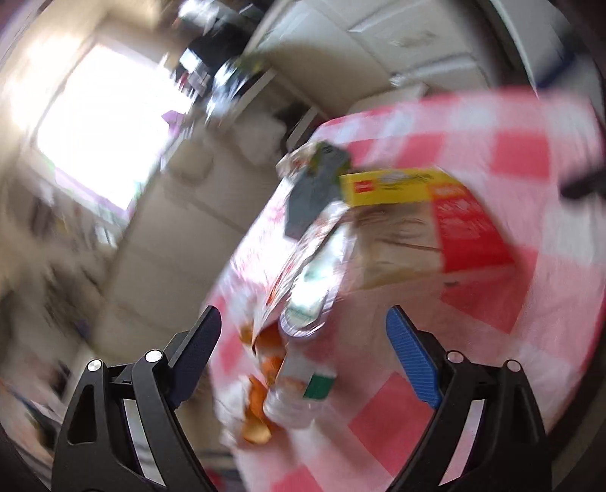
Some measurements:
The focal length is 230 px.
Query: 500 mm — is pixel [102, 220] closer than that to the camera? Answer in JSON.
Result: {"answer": false}
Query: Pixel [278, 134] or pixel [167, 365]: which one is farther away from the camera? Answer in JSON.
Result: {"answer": "pixel [278, 134]"}
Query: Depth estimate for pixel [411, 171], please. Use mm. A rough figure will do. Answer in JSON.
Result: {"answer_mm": 169}
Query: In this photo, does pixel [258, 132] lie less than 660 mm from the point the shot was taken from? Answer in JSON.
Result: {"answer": false}
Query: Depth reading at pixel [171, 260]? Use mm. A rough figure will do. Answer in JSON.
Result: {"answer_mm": 1065}
